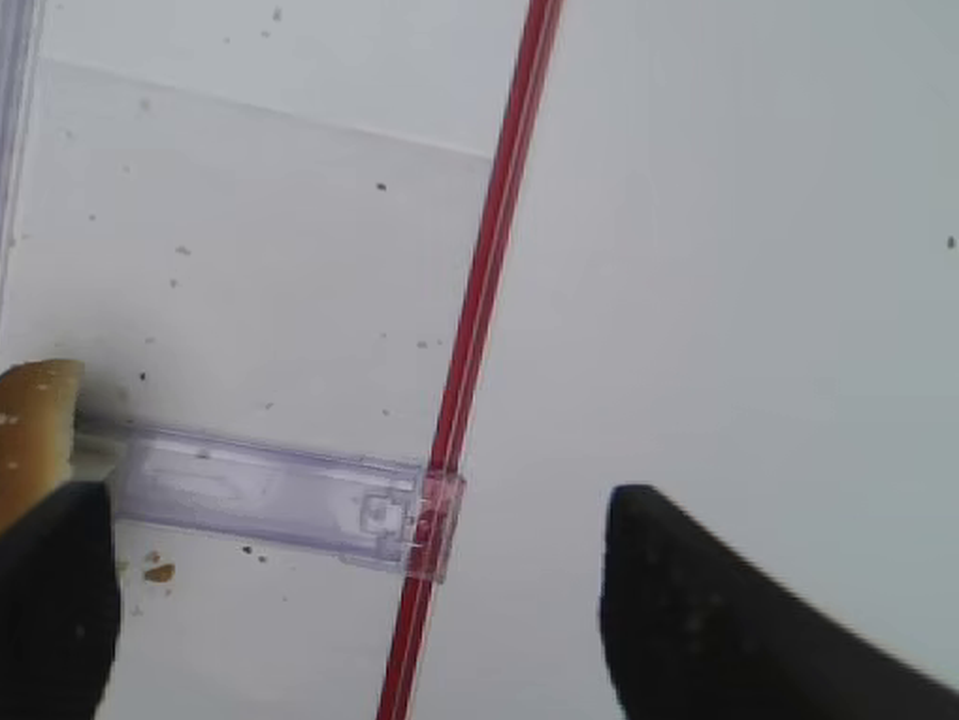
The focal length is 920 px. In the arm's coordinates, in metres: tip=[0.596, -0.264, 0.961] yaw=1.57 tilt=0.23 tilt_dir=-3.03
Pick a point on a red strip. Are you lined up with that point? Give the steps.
Red strip: at (470, 345)
Going straight down, the gripper lands at: (370, 315)
Gap right in the image: about 0.034 m
Gap up in the image: about -0.010 m
Image right, in the arm's axes = (cos(yaw), sin(yaw)) = (cos(1.57), sin(1.57)) = (0.001, 1.000)
Image up, in the arm's axes = (-sin(yaw), cos(yaw)) = (-1.000, 0.001)
Move = gap right * image right + gap up * image up = 0.034 * (0.001, 1.000) + (-0.010) * (-1.000, 0.001) = (0.010, 0.034) m
Target = tip + move = (0.596, -0.264) + (0.010, 0.034) = (0.606, -0.230) m
Length of the move = sqrt(0.010^2 + 0.034^2) = 0.035 m
Lined up (within 0.02 m)? 0.035 >= 0.02, so no
